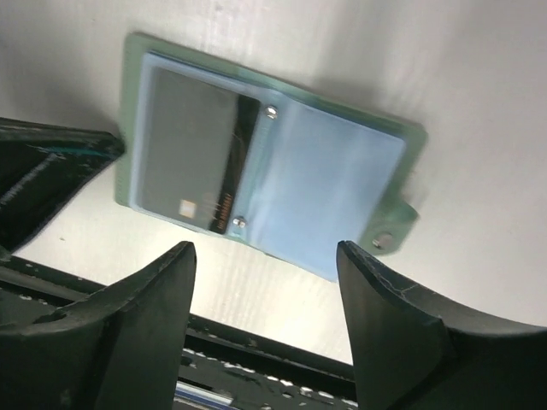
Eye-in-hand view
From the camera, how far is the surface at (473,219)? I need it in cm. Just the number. 20.8
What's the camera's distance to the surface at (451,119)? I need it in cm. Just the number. 18.2
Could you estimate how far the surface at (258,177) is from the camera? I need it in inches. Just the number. 8.4
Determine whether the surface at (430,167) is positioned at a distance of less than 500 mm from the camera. Yes
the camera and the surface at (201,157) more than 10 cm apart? Yes
